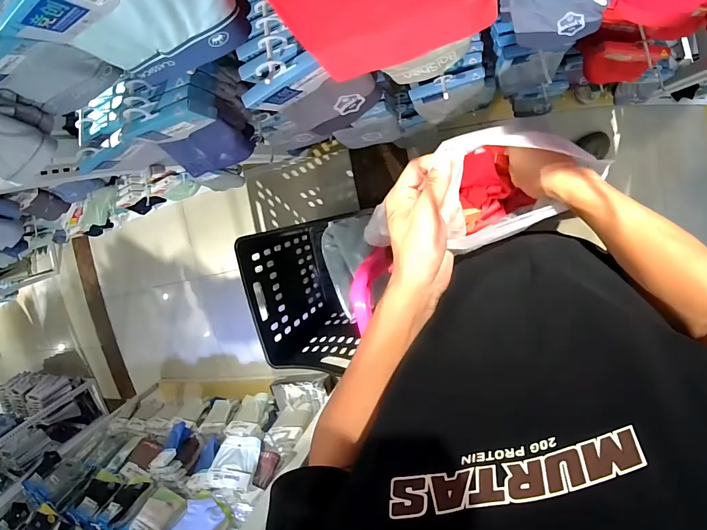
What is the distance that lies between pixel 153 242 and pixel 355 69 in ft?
6.905

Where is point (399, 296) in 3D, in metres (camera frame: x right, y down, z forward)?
(0.041, 0.028, 0.369)

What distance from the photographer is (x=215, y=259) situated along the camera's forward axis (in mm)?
1928

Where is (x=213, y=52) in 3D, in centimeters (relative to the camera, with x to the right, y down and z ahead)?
(-11.5, -15.6, 27.6)

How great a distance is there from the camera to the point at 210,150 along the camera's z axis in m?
0.551

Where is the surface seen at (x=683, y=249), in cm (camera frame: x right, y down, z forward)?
(29.9, -1.5, 29.5)

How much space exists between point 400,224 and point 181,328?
2.136 meters

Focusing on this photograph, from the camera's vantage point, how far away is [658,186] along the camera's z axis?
1.183 metres

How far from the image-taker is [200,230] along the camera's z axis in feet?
6.392

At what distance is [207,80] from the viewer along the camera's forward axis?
45.3 cm

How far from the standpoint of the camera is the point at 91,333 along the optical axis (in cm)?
246.0

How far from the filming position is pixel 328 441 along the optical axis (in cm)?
40.1

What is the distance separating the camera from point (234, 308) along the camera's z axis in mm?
1950

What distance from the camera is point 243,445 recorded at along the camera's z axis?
1.145m

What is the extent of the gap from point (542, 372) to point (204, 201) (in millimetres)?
1872

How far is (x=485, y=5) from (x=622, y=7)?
369 millimetres
